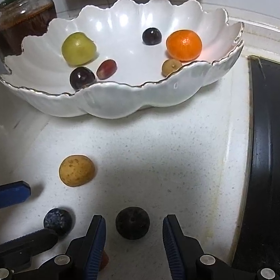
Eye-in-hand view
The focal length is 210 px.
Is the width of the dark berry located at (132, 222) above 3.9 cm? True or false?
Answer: False.
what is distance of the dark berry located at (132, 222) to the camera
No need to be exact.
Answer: 13 cm.
